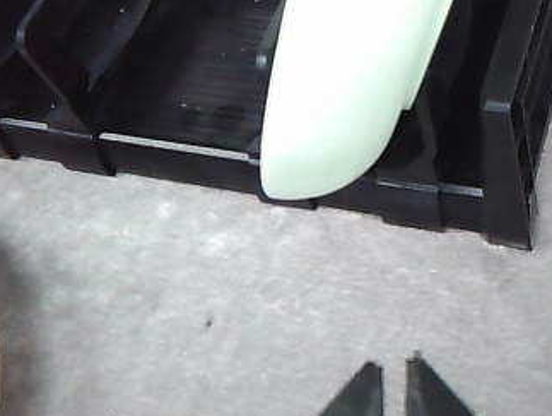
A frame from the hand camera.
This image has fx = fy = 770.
distance from camera to the point at (x=53, y=136): 0.333 m
the point at (x=491, y=161) range from camera: 0.221 m
relative depth the point at (x=125, y=139) wrt the point at (x=395, y=101): 0.129 m
camera-to-point at (x=190, y=298) distance: 0.295 m
more distant of the point at (x=99, y=281) / the point at (x=411, y=137): the point at (x=99, y=281)
